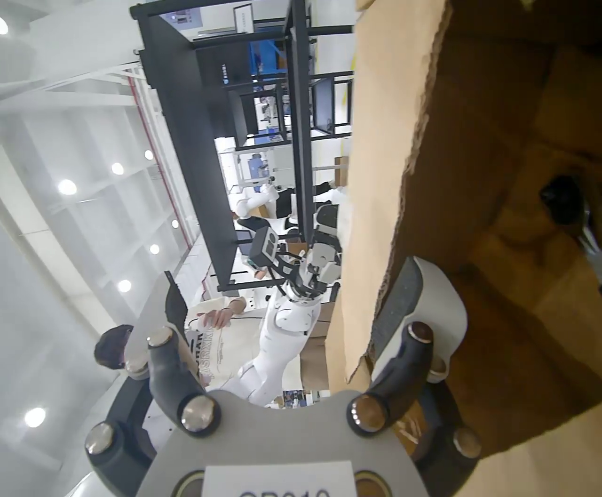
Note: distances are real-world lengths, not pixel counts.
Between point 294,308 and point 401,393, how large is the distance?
1.307 feet

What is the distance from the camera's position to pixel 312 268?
1.193 feet

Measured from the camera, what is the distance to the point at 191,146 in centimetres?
60.1

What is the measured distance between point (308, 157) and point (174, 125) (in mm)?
329

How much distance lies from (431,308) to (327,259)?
0.897ft

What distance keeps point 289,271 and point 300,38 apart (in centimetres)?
48.7

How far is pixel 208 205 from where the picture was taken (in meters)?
0.68

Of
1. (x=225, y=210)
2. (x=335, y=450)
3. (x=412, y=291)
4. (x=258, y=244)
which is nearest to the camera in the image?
(x=335, y=450)

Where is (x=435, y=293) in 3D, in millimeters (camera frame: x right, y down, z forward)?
(51, 16, 80)

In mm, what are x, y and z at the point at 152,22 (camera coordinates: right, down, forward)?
(-296, -474, 430)

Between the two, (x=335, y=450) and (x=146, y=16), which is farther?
(x=146, y=16)

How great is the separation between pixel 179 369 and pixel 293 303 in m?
0.39

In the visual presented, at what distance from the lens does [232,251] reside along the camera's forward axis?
0.87m

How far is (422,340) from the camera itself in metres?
0.07

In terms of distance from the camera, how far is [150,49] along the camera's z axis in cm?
44.6

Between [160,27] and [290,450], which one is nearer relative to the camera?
[290,450]

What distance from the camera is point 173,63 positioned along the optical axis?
52.8 centimetres

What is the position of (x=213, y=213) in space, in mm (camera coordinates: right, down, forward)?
(-251, -104, 708)

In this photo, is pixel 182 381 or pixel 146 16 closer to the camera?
pixel 182 381

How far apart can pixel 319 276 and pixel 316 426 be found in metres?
0.30

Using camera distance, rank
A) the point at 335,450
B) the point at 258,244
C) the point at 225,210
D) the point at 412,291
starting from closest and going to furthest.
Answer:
the point at 335,450
the point at 412,291
the point at 258,244
the point at 225,210

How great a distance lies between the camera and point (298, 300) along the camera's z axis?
0.42 meters

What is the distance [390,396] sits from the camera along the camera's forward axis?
0.06 metres
